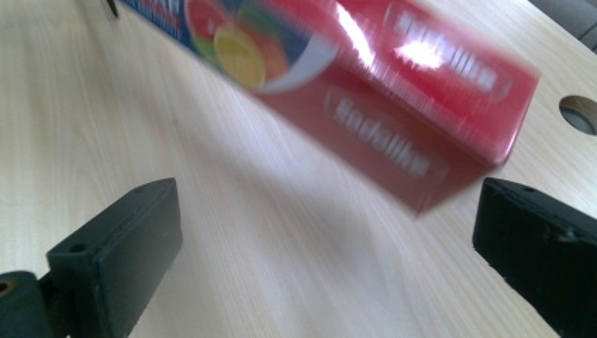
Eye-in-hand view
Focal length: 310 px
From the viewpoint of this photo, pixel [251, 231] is 22 centimeters away.
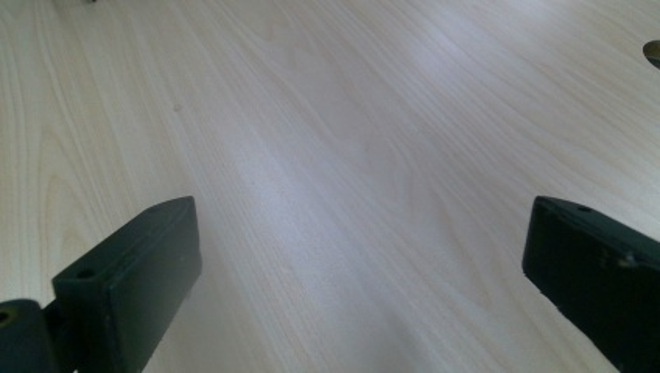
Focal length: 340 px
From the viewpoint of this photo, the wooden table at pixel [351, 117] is 23 centimeters away.
